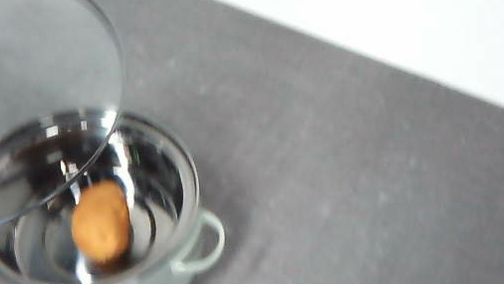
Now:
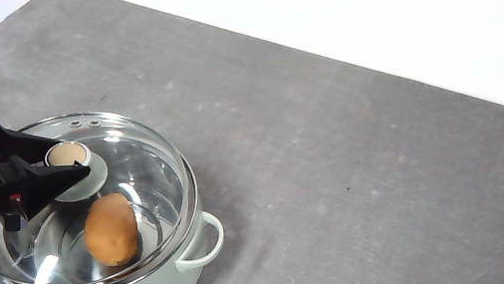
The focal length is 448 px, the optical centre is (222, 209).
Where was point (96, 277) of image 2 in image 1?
[81, 269]
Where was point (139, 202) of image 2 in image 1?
[133, 190]
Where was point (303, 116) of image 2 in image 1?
[312, 108]
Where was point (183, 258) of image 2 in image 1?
[180, 261]
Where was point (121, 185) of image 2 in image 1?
[114, 171]
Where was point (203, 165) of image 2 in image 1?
[204, 154]
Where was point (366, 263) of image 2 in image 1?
[368, 272]
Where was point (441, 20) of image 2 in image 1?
[467, 18]
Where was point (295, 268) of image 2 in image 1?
[294, 272]
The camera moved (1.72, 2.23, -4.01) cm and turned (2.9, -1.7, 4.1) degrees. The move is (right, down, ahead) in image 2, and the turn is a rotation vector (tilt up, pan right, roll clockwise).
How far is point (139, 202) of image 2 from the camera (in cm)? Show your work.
In image 1: (133, 190)
Lens distortion: small
With the camera's turn undone = (133, 190) rotated by (-2.9, 1.7, -4.1) degrees = (146, 219)
Parallax in y = 219 - 202 = 17 px
Pixels from centre = 219 - 209 = 10 px
Depth = (focal length · move down - pixels from centre · move ahead) / parallax = (448 · 2.23 - 10 · (-4.01)) / 17 = (999.04 - (-40.1)) / 17 = 1039.14 / 17 = 61.1 cm
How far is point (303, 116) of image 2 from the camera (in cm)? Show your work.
In image 1: (312, 108)
Lens distortion: small
With the camera's turn undone = (312, 108) rotated by (-2.9, 1.7, -4.1) degrees = (318, 124)
Parallax in x = 318 - 303 = 15 px
Pixels from centre = 318 - 222 = 96 px
Depth = (focal length · move right - pixels from centre · move ahead) / parallax = (448 · 1.72 - 96 · (-4.01)) / 15 = (770.56 - (-384.96)) / 15 = 1155.52 / 15 = 77.0 cm
